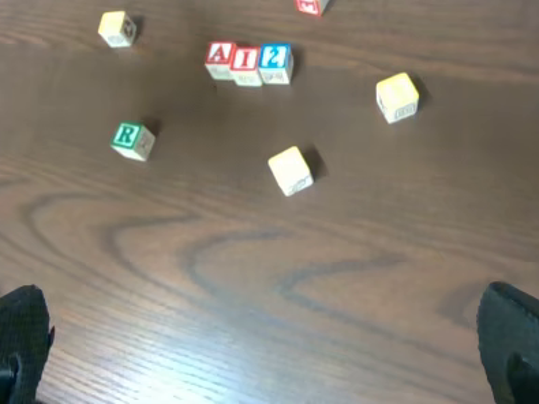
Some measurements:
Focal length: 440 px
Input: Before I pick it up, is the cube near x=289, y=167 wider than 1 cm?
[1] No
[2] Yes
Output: 2
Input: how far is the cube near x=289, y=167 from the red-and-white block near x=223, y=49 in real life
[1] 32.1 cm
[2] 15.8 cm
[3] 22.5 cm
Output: 2
